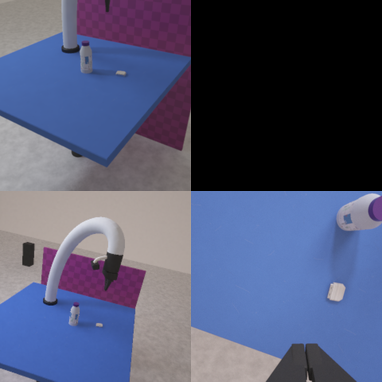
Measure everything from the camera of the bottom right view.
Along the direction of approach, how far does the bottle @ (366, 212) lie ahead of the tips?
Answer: 16.7 centimeters
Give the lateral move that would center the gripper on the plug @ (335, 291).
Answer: 8.7 centimeters to the right
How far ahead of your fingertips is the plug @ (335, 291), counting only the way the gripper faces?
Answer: 25.9 centimeters
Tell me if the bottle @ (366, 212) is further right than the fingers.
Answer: Yes
